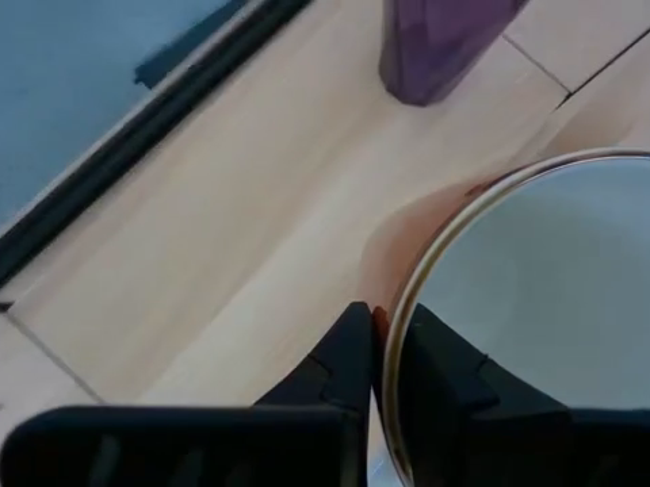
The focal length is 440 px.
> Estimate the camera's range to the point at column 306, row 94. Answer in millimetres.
~339 millimetres
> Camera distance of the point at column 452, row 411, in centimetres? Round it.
~6 centimetres
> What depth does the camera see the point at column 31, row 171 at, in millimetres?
~1220 millimetres
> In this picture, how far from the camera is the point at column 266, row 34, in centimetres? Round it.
~37 centimetres
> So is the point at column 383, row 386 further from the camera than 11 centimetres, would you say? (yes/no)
no
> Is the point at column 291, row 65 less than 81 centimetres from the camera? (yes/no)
yes
